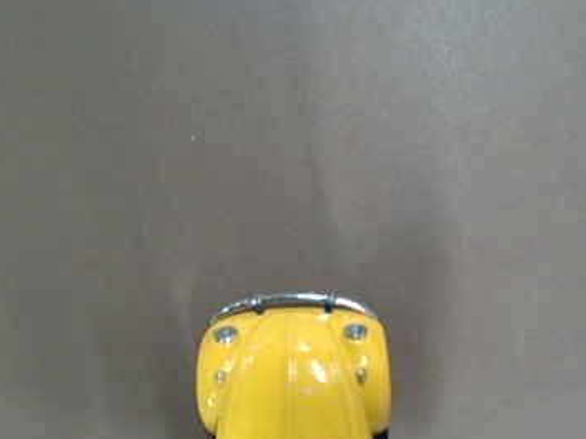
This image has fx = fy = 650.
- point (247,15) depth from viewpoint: 16.8cm
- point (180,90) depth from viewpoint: 16.9cm
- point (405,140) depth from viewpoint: 16.5cm
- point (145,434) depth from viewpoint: 16.9cm
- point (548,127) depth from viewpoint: 16.2cm
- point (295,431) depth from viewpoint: 13.5cm
